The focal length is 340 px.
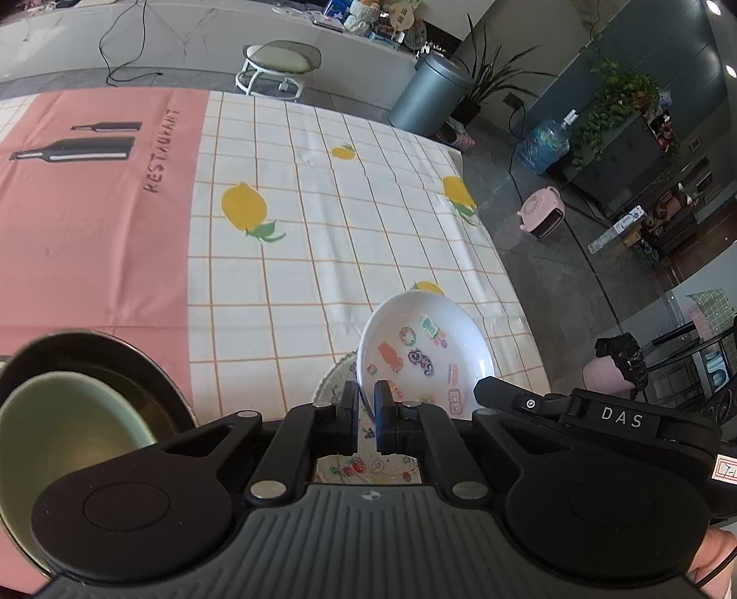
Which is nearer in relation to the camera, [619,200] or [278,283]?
[278,283]

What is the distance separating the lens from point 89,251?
0.22 metres

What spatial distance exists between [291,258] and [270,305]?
5.6 centimetres

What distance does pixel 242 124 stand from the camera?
38.0 centimetres

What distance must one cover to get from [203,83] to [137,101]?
981 millimetres

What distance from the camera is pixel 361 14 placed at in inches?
43.27

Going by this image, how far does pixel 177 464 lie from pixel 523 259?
151.4 centimetres

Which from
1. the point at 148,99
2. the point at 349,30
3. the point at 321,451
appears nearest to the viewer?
the point at 321,451

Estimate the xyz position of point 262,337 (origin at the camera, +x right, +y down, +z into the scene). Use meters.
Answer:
(-0.086, 0.024, 0.265)

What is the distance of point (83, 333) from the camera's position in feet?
0.37

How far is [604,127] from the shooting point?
180.0 centimetres

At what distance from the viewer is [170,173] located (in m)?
0.29

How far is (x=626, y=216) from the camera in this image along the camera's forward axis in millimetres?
2678

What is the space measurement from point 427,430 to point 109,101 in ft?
1.72

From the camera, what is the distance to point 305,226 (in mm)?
342

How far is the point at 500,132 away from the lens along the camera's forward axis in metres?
2.03

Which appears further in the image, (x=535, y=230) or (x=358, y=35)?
(x=535, y=230)

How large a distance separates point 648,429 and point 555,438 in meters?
0.07

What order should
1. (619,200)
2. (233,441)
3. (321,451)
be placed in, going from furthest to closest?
1. (619,200)
2. (321,451)
3. (233,441)

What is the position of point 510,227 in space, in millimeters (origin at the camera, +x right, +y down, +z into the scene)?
(646, -367, 1466)

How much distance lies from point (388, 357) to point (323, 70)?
1496 mm

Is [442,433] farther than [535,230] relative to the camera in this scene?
No

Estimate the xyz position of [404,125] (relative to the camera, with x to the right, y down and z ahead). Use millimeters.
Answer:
(158, -827, 1408)
